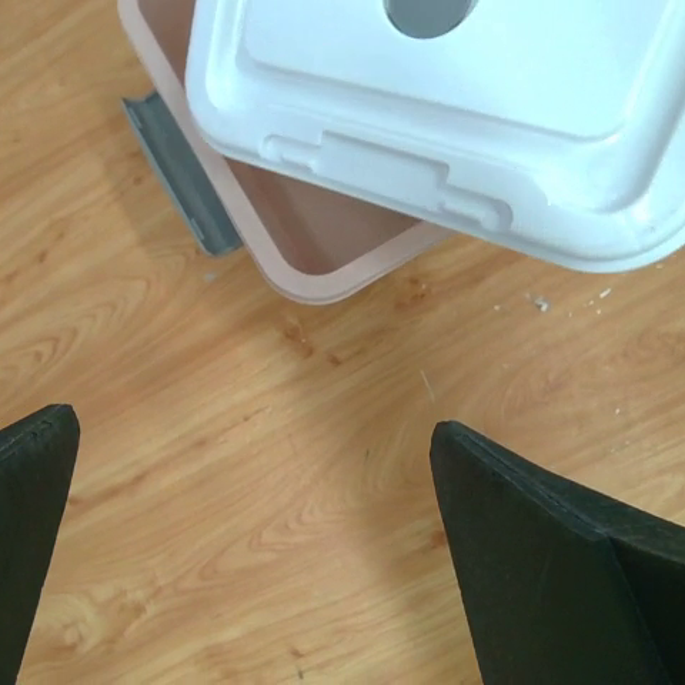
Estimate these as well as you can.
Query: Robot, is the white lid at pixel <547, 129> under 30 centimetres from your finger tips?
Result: yes
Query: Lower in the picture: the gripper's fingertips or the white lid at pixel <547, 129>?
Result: the gripper's fingertips
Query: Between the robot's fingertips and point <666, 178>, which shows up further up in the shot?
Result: point <666, 178>
